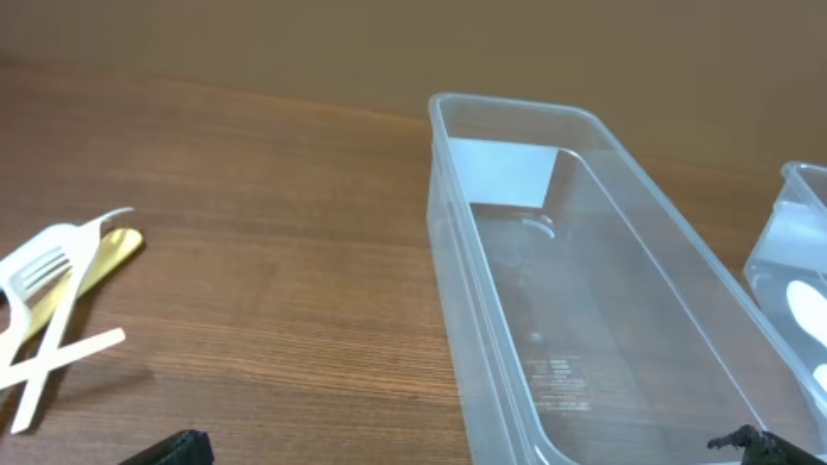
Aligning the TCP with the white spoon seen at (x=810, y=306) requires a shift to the right.
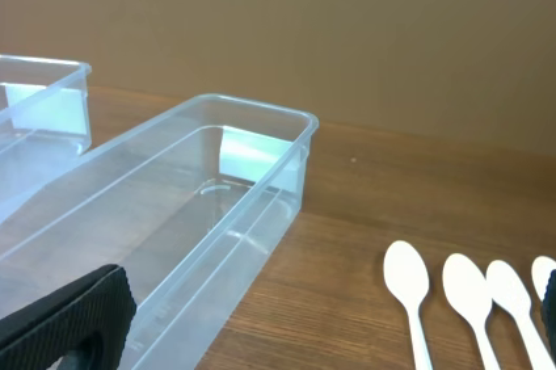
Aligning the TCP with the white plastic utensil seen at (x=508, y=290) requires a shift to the right.
